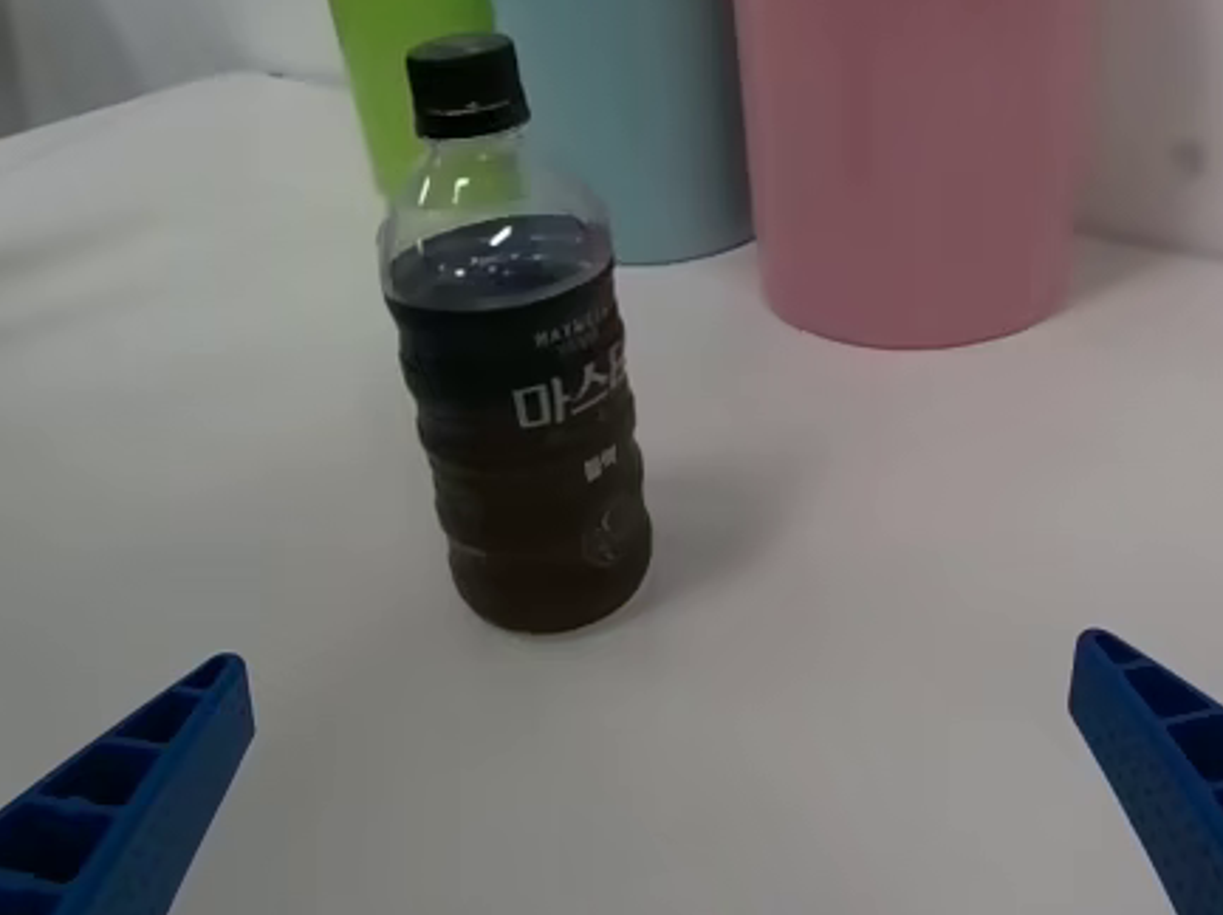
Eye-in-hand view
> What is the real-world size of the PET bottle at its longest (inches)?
It's 7.2 in long.
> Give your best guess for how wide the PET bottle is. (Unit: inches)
Roughly 2.6 in.
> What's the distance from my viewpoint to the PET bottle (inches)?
12.0 in or so.
